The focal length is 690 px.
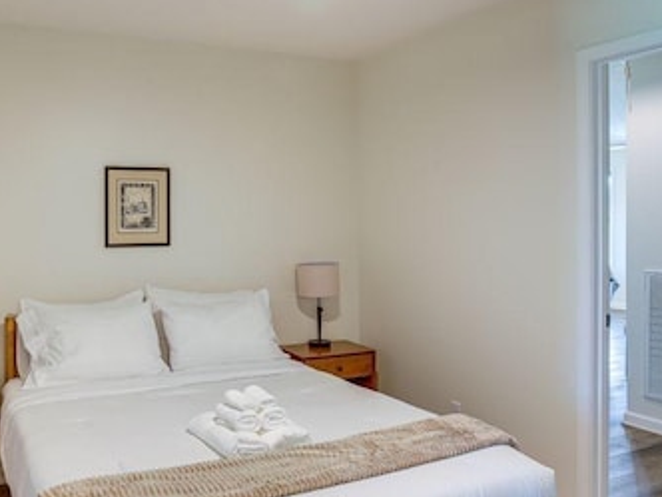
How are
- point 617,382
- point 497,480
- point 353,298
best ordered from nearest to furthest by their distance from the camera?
1. point 497,480
2. point 353,298
3. point 617,382

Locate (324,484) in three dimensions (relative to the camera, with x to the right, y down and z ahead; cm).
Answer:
(-2, 69, 204)

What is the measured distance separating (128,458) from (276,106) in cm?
265

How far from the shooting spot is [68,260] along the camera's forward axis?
3734mm

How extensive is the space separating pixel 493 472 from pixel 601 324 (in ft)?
3.82

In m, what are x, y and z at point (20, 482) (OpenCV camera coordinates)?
(-1.09, 0.82, 2.37)

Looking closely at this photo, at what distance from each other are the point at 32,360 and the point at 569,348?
253 cm

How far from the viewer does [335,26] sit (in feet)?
12.4

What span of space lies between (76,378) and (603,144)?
8.55 ft

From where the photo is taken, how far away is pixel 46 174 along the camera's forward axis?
3669mm

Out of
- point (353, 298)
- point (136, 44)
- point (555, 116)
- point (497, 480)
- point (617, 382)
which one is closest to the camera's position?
point (497, 480)

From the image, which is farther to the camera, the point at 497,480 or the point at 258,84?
the point at 258,84

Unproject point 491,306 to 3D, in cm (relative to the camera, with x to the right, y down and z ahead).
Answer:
(82, 30, 364)

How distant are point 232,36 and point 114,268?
147 centimetres

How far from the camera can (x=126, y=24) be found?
3627 millimetres

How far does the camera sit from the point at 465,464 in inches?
88.9

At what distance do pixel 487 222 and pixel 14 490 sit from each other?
8.20 feet

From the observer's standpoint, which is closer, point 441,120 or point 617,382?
point 441,120

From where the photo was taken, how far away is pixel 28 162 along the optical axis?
362cm

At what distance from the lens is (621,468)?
400cm

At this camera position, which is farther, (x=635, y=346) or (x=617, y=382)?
(x=617, y=382)

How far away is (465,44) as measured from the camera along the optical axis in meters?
3.73

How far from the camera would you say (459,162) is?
150 inches
